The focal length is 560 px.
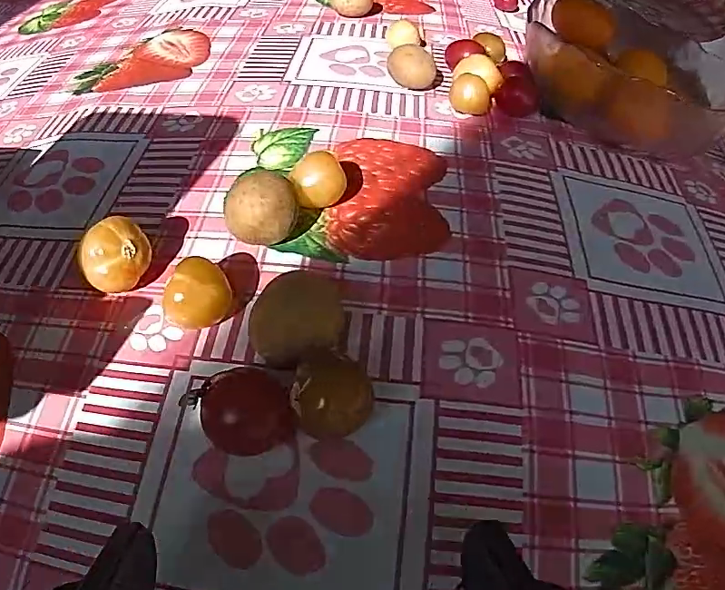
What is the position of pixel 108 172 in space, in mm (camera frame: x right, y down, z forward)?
(-107, -57, 221)

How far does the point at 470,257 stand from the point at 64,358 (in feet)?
0.454

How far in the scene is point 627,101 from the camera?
21.8cm

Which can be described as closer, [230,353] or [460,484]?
[460,484]

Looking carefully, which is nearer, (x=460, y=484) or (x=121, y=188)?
(x=460, y=484)

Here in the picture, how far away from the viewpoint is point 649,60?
267 millimetres

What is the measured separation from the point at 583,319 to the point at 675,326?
0.126 ft

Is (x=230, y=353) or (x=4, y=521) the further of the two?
(x=230, y=353)

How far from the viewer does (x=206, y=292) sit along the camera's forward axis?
0.511 ft

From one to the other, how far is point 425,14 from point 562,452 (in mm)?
315

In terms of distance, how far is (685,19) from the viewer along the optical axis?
1.435 feet

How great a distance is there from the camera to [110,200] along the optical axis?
207mm

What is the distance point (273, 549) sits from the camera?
0.405ft

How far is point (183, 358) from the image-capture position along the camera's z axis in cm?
15.9

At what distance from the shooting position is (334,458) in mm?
141

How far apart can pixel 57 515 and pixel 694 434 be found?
7.47 inches

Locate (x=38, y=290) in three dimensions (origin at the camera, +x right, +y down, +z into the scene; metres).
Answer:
(-0.114, -0.005, 0.176)
